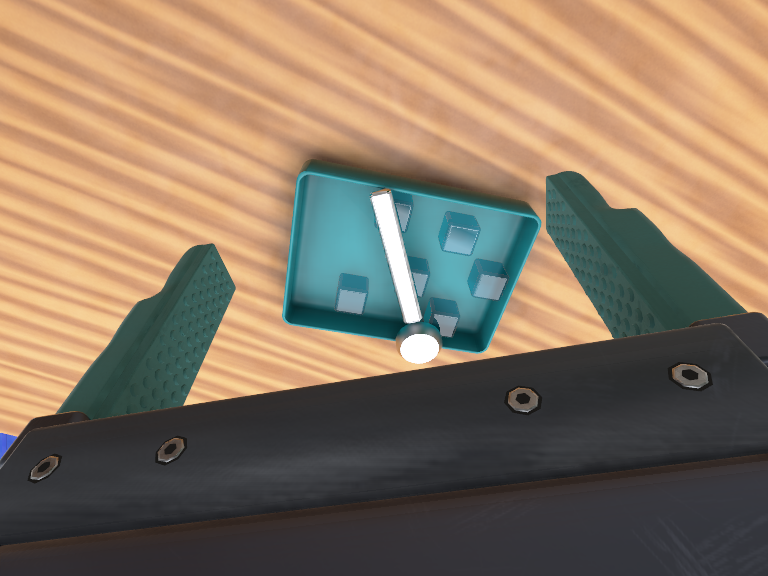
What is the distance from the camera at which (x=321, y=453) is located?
5.9 cm

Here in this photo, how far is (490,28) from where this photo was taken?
318 millimetres

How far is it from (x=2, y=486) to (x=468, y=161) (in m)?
0.355

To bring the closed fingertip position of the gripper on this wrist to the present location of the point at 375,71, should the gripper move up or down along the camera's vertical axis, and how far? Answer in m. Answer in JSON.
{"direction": "up", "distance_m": 0.143}

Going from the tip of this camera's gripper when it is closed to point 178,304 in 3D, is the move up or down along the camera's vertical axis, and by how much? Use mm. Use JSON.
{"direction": "down", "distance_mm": 22}

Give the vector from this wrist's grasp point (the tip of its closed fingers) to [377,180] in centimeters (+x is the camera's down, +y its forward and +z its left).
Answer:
(-6.7, 19.8, 0.3)

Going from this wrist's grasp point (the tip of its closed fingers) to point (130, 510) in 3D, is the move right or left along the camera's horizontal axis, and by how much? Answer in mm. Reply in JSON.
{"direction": "left", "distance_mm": 31}

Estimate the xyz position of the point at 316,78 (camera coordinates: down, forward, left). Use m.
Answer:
(-0.157, 0.334, 0.051)

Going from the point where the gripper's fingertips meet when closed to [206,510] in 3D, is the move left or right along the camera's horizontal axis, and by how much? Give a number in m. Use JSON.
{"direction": "left", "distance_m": 0.020}

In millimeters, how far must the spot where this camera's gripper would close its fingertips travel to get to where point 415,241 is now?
257

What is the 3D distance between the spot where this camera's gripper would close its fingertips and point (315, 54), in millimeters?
236

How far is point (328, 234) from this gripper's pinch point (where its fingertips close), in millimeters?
255

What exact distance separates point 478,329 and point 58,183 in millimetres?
402

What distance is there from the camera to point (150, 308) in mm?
123

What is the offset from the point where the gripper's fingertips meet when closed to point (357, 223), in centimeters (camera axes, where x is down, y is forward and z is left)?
(-3.9, 24.3, 2.2)

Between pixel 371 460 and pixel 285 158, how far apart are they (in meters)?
0.344

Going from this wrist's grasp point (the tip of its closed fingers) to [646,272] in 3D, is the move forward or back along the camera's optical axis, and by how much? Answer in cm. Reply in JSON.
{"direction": "back", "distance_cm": 6.0}

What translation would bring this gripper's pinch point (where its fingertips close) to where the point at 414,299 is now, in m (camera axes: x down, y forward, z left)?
(0.028, 0.240, -0.029)

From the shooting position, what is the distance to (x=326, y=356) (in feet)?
1.583

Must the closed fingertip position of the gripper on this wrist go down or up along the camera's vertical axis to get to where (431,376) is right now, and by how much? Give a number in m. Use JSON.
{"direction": "down", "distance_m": 0.031}
